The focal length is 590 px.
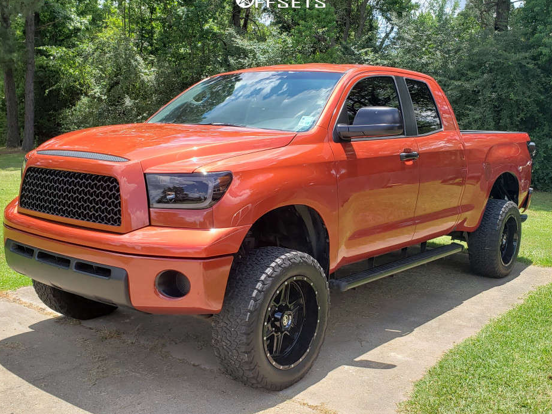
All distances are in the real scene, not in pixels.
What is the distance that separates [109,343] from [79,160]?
5.02 feet

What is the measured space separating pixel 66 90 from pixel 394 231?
1162 inches

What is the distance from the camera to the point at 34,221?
12.0 ft

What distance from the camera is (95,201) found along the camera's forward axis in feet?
11.0

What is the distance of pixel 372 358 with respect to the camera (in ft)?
13.6

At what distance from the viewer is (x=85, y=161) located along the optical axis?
3.40 metres

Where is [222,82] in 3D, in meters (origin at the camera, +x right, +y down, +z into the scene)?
(-0.46, -1.06, 5.02)

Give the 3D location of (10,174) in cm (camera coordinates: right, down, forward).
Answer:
(-765, -92, 1705)

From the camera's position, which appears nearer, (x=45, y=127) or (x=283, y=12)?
(x=283, y=12)

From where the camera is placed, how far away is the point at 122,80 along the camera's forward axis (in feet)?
78.9

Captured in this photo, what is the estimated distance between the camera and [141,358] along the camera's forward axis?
404cm

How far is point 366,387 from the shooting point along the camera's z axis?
3.66m

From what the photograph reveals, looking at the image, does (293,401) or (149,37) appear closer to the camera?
(293,401)

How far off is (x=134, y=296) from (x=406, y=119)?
9.50 feet

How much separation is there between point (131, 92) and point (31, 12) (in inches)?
189

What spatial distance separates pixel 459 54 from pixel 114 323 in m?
15.0

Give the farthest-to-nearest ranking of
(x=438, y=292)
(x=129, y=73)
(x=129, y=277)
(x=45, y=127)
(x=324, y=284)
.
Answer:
(x=45, y=127) > (x=129, y=73) > (x=438, y=292) > (x=324, y=284) > (x=129, y=277)

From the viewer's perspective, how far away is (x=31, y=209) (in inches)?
147

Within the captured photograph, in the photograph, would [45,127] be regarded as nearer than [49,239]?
No

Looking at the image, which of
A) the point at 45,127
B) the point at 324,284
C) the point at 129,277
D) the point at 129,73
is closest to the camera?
the point at 129,277

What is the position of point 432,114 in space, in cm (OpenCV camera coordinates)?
(145, -85, 544)

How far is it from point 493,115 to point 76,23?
22886 millimetres

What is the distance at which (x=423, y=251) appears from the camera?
5.77m
